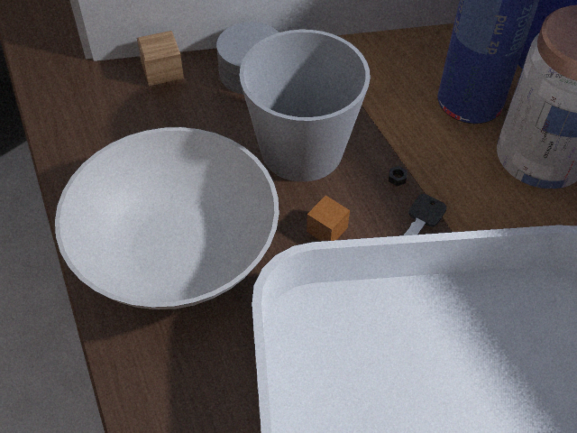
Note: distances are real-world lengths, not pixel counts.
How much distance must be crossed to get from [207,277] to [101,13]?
0.242 meters

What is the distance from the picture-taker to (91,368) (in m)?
0.487

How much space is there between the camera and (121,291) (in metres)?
0.498

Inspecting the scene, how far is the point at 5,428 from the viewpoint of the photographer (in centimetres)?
129.9

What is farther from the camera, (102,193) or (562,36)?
(102,193)

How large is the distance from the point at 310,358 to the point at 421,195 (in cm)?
15.6

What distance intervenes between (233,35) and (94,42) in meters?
0.116

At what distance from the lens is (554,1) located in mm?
584

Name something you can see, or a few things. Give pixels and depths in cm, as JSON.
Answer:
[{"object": "block", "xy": [160, 58], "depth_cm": 61.4}]

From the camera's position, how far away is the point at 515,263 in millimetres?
525

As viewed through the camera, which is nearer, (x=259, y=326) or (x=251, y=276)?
(x=259, y=326)

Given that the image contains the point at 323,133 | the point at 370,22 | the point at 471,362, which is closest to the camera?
the point at 471,362

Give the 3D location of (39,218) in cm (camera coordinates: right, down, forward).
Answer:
(-50.3, 0.5, 155.5)

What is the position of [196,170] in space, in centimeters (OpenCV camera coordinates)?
(-6.6, -3.4, 55.7)

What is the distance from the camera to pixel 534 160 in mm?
549

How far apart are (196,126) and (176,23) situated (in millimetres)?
93

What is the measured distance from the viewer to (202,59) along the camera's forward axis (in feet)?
2.149

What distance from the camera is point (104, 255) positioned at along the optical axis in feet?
1.716
